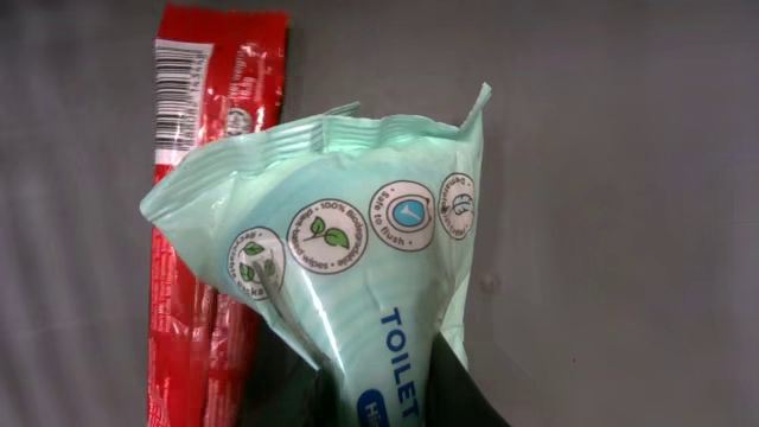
Scanning the image like a line of Arabic text, which would you come to first, the red sachet at (x=178, y=304) or the mint-green wipes pack at (x=355, y=261)? the mint-green wipes pack
Which way should I push the red sachet at (x=178, y=304) to get it farther from the mint-green wipes pack at (x=355, y=261): right or left, from the camera's view? left
